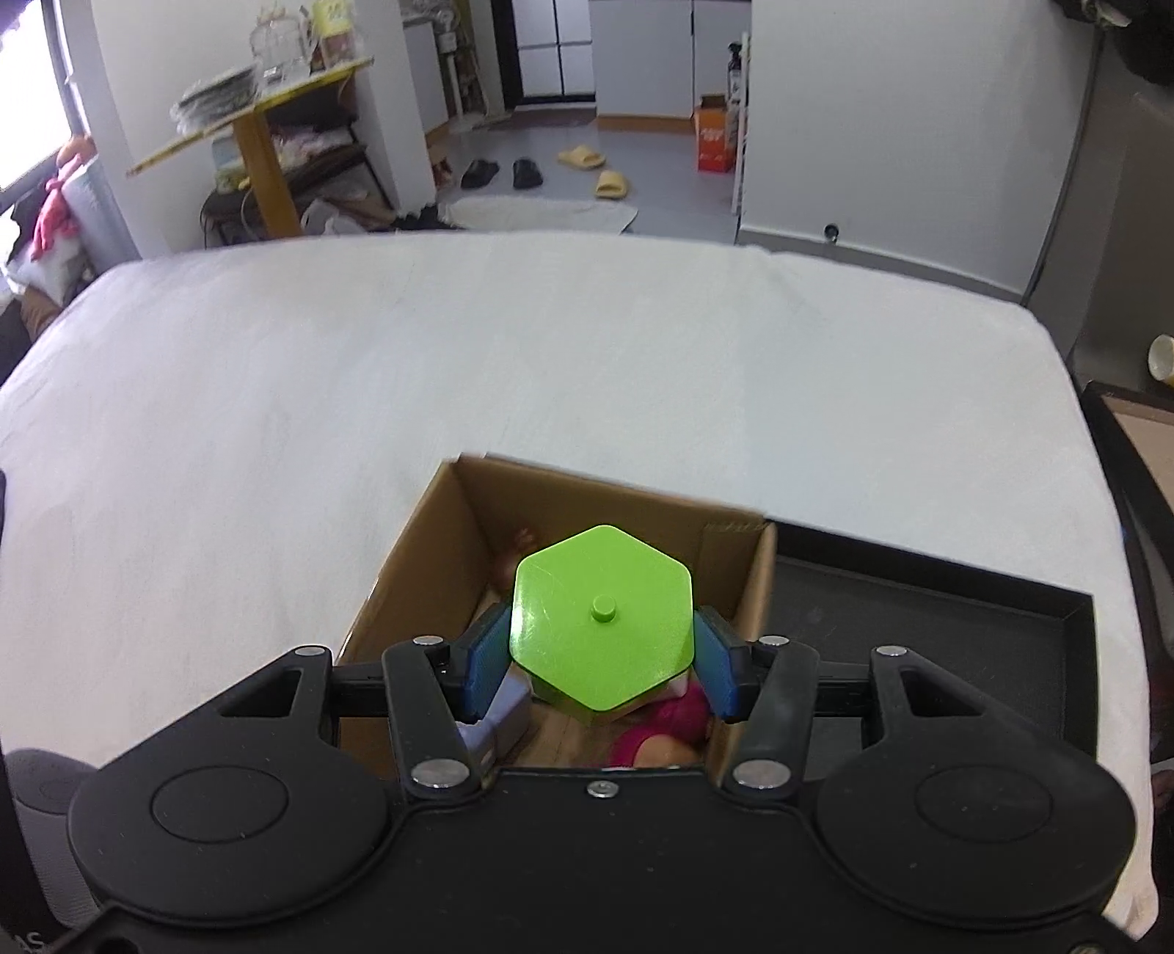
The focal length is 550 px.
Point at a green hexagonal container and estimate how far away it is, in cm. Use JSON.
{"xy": [601, 624], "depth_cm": 12.7}
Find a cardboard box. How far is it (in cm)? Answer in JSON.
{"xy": [711, 117], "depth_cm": 161.1}
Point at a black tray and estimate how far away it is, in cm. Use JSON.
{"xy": [1021, 641], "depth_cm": 25.1}
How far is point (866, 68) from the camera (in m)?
0.915
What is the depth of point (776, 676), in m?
0.081
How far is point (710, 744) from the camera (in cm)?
20.6
